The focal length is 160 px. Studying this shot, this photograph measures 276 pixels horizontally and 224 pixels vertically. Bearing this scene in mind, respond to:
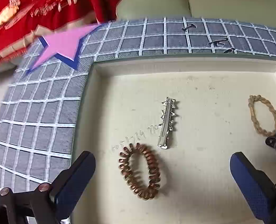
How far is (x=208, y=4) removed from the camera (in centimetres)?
47.5

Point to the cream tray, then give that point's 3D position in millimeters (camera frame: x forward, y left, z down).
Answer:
(213, 221), at (129, -74, 117)

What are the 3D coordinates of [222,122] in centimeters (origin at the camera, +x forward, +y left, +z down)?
(17.4, -10.0, 1.3)

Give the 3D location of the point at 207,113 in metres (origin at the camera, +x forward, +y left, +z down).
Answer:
(0.183, -0.083, 0.002)

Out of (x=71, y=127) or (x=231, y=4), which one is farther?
(x=231, y=4)

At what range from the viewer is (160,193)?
154 millimetres

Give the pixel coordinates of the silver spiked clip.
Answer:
[167, 122]

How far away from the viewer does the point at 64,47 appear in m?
0.302

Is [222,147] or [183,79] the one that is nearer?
[222,147]

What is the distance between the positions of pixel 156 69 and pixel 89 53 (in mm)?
137

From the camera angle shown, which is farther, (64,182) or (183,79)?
(183,79)

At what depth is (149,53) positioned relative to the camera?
241 mm

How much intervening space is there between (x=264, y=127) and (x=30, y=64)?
0.449 m

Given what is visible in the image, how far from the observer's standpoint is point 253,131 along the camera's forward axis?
0.527 feet

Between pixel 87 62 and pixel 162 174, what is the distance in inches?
8.38

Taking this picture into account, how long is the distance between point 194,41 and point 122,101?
15.6 centimetres

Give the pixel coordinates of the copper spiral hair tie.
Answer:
(140, 171)

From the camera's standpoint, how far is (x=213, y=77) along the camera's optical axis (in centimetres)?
20.4

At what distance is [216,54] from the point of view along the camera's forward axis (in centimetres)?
18.6

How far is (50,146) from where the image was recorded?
8.09 inches
